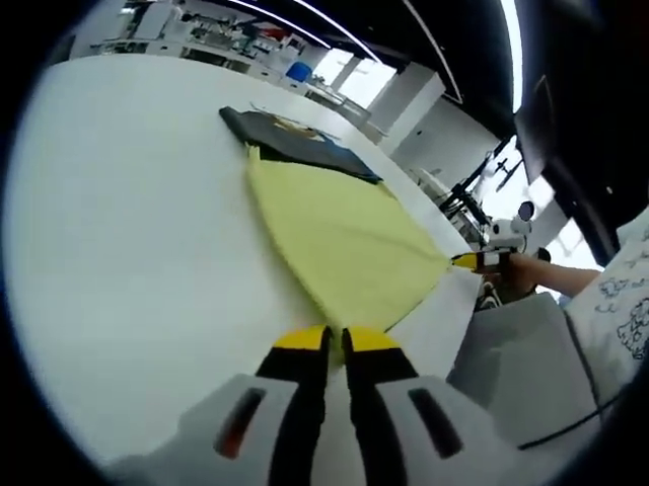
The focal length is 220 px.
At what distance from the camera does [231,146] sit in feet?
0.777

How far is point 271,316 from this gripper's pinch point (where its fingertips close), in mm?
38

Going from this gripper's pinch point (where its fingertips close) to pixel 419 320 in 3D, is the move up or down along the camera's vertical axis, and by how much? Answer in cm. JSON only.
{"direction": "down", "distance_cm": 4.4}

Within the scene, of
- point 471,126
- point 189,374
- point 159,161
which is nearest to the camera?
point 189,374

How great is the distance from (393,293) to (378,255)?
5.1 centimetres

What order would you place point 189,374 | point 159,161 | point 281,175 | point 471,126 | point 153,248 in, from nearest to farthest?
point 189,374 → point 153,248 → point 159,161 → point 281,175 → point 471,126

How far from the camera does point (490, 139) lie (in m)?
3.669

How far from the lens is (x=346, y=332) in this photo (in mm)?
109

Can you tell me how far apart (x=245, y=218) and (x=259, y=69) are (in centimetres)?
242.5

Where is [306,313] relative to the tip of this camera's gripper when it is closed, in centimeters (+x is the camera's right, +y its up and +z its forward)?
(-1.7, -0.4, 2.1)

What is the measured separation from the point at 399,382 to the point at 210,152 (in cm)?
26.5

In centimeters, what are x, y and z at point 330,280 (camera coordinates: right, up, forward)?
(-0.3, -3.6, 17.6)

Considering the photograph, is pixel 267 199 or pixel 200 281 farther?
pixel 267 199

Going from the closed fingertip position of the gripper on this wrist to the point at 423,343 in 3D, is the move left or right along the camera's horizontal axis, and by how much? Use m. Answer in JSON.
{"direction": "right", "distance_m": 0.098}

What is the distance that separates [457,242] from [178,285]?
2.487 feet

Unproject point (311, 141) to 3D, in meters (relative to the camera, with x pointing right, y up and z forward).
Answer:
(-0.047, 0.202, 0.416)

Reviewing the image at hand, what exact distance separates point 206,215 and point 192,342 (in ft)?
0.329

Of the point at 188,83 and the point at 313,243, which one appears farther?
the point at 188,83

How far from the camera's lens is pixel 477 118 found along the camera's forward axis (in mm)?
3769

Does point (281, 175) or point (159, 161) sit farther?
point (281, 175)

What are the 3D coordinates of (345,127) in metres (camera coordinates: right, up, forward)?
(0.052, 0.517, 0.905)

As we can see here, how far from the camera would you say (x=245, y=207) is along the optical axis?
18.1 centimetres

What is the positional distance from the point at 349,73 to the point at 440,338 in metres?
7.139

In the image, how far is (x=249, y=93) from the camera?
0.480 metres

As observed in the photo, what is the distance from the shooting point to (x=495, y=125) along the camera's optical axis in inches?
136.27

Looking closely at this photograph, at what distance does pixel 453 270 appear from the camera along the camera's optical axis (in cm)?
41.5

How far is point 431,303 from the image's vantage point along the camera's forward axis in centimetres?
26.1
